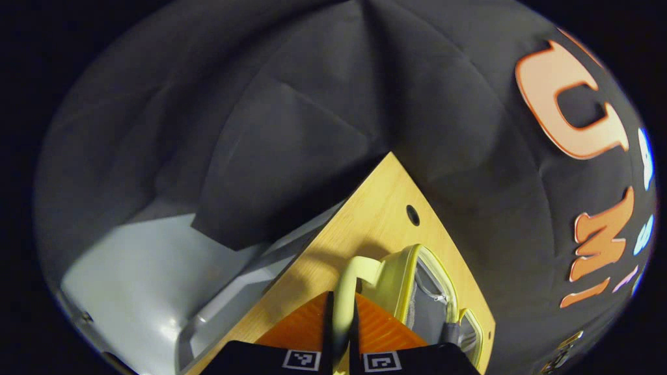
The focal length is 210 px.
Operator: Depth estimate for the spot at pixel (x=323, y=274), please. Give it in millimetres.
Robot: Around 214 millimetres
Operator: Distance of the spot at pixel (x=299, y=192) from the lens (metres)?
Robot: Around 0.725 metres
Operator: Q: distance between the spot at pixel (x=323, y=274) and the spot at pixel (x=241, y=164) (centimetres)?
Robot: Around 53.0 centimetres
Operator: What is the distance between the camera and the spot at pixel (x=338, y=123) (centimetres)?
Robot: Around 55.7 centimetres
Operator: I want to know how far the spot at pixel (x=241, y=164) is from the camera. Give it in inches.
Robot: Around 24.3 inches
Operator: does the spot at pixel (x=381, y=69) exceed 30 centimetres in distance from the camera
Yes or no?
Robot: Yes
